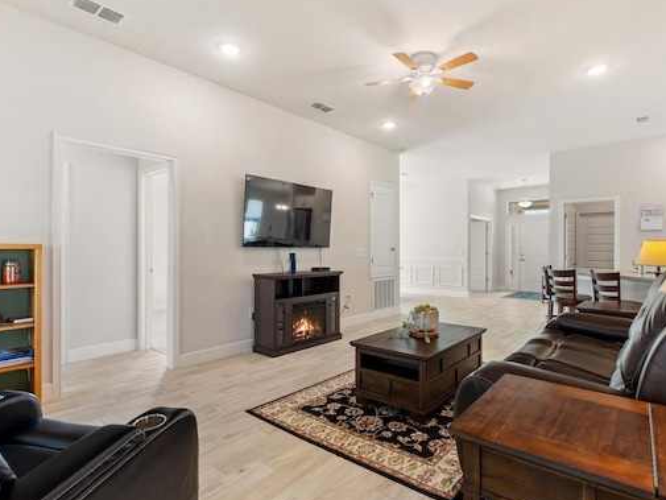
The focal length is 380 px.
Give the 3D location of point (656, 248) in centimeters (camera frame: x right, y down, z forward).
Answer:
(352, -2, 403)

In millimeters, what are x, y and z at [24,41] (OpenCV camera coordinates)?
(-2311, -1565, 2944)

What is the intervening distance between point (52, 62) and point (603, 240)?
28.9 feet

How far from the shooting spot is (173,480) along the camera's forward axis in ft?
3.77

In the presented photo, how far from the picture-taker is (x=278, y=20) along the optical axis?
2.95 meters

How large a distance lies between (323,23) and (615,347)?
3183mm

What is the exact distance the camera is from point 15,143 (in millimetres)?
2897

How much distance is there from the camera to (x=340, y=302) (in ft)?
18.1

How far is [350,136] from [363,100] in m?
1.29

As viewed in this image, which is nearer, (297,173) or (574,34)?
(574,34)

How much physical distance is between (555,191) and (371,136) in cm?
357

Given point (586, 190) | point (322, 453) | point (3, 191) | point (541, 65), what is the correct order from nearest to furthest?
point (322, 453) < point (3, 191) < point (541, 65) < point (586, 190)

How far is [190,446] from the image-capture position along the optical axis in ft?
4.07

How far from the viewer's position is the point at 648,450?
990 mm

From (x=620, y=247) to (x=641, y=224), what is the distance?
1.46 ft

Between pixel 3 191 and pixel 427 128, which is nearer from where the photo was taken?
pixel 3 191

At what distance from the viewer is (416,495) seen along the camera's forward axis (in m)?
1.82

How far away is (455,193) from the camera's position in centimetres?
943

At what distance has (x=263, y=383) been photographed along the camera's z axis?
11.0ft

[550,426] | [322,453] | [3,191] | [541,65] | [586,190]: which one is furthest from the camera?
[586,190]

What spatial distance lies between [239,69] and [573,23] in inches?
115

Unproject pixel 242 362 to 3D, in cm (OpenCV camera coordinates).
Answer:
(-94, 116, 398)
